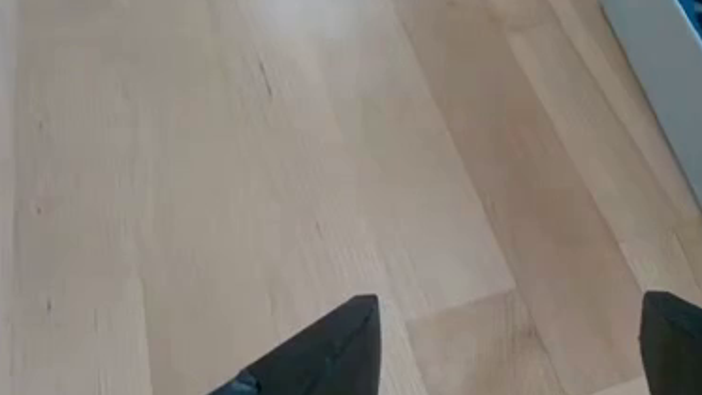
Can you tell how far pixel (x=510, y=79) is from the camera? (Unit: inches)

11.7

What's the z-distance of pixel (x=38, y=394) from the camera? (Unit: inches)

9.2

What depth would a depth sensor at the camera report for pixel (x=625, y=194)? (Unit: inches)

10.0

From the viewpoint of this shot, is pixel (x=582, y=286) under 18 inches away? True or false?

true

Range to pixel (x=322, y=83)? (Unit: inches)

12.0

